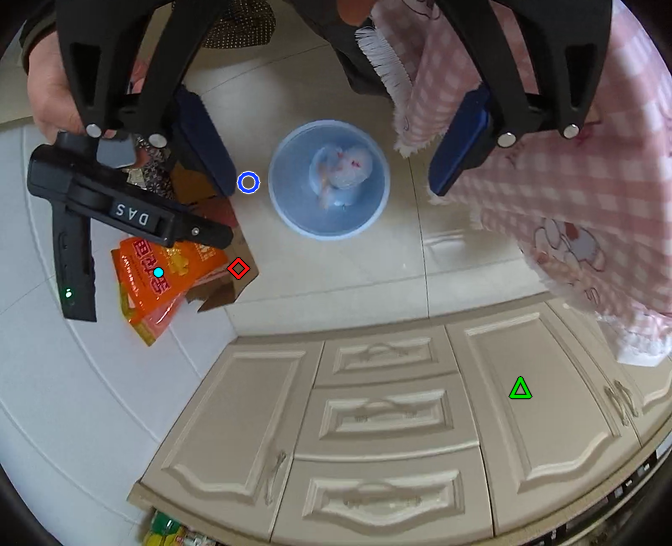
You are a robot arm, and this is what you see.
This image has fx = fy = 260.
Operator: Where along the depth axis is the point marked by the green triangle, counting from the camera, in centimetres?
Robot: 45.6 centimetres
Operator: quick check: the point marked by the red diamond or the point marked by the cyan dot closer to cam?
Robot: the point marked by the cyan dot
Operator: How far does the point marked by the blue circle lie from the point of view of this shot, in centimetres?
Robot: 79.6 centimetres
